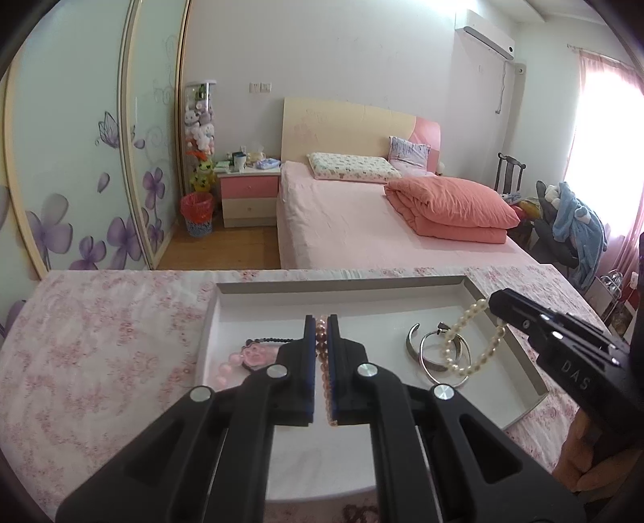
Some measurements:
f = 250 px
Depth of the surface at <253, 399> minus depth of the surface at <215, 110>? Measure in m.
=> -1.532
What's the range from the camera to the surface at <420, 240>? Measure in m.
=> 1.102
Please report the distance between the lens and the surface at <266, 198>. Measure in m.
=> 1.776
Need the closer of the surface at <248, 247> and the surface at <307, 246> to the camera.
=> surface at <307, 246>
